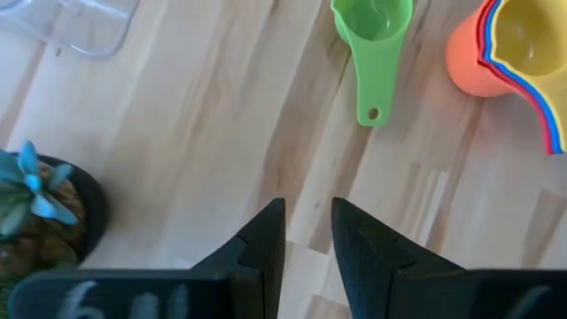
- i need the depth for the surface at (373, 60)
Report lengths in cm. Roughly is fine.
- 24 centimetres.
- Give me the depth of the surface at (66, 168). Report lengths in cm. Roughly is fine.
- 19 centimetres.
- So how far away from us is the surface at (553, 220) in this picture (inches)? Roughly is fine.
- 11 inches.
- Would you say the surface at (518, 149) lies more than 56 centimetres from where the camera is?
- No.
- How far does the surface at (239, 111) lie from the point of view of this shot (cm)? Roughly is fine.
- 27 centimetres.
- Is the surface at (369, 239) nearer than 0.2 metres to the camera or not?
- Yes.
